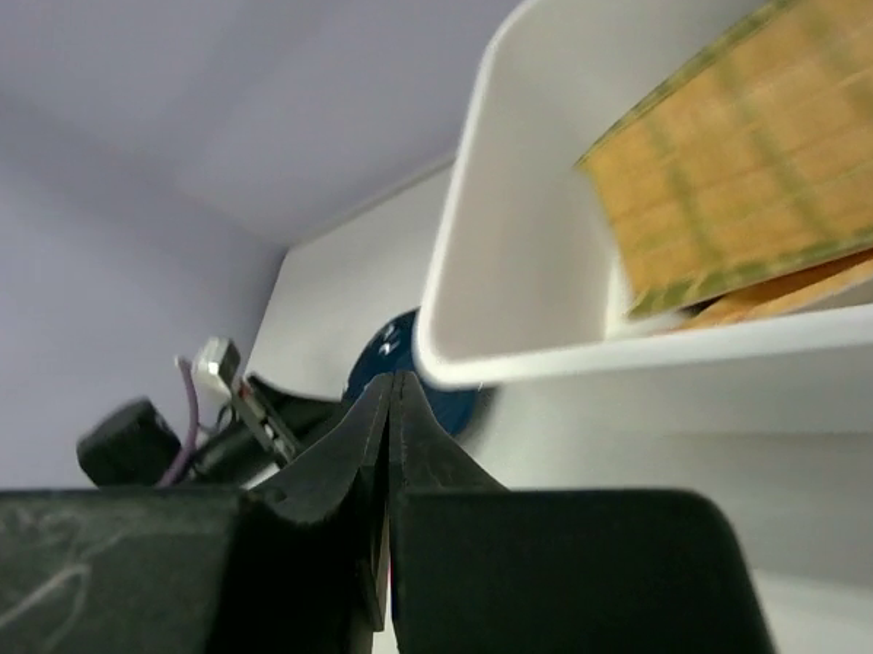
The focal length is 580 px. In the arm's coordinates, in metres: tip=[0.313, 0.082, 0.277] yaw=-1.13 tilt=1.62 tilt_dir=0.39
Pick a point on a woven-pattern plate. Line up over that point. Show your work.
Woven-pattern plate: at (735, 160)
Going straight down, the gripper lands at: (777, 601)
Offset right in the picture ≈ 0.093 m, after correcting for the viewing angle (in raw pixels, the point is left of the landing spot)
Offset up in the picture ≈ 0.159 m
Picture right, in the arm's axes = (cos(yaw), sin(yaw)) = (cos(-1.13), sin(-1.13)) = (0.427, -0.904)
Picture up, in the arm's axes = (-sin(yaw), cos(yaw)) = (0.904, 0.427)
Move = offset right × picture right + offset up × picture up = 0.093 × (0.427, -0.904) + 0.159 × (0.904, 0.427) = (0.183, -0.016) m
Goal = tip + move = (0.313, 0.082) + (0.183, -0.016) = (0.496, 0.066) m
Length of the move = √(0.183² + (-0.016)²) = 0.184 m
Already lined up (within 0.02 m)? 0.184 ≥ 0.02, so no
